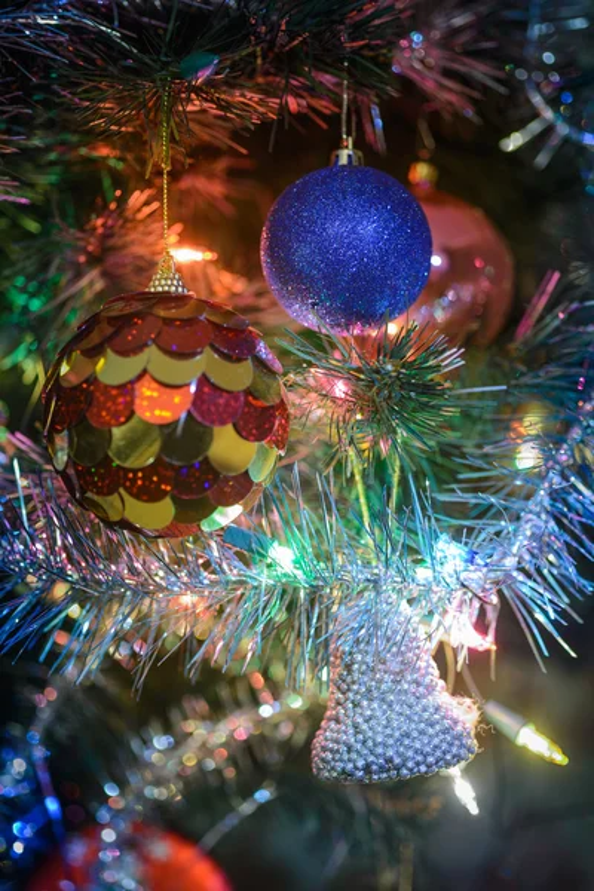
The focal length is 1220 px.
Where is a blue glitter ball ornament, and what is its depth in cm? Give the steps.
Position in the image: (346, 248)
Endpoints: (265, 271), (428, 226)
Span in pixels = sqrt((428 - 265)^2 + (271 - 226)^2) = 169 px
True span: about 5.4 cm
Distance from the camera = focal length * true span / span in pixels = 1220 * 5.4 / 169 = 39.0 cm
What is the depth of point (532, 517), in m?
0.41
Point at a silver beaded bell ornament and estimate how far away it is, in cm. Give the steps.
Position in the image: (391, 712)
Endpoints: (354, 781), (428, 640)
Span in pixels = sqrt((428 - 354)^2 + (781 - 640)^2) = 159 px
True span: about 5.2 cm
Distance from the camera = focal length * true span / span in pixels = 1220 * 5.2 / 159 = 39.9 cm
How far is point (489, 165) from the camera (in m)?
0.54
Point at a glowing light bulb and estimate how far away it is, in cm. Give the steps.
Position in the image: (523, 732)
Endpoints: (484, 704), (566, 764)
Span in pixels = sqrt((566 - 484)^2 + (764 - 704)^2) = 102 px
True span: about 3.6 cm
Distance from the camera = focal length * true span / span in pixels = 1220 * 3.6 / 102 = 43.1 cm
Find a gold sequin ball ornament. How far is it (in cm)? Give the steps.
Position in the image: (164, 403)
Endpoints: (164, 86), (168, 536)
Span in pixels = sqrt((168 - 164)^2 + (536 - 86)^2) = 450 px
True span: about 13.4 cm
Distance from the camera = focal length * true span / span in pixels = 1220 * 13.4 / 450 = 36.3 cm
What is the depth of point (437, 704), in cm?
40.0
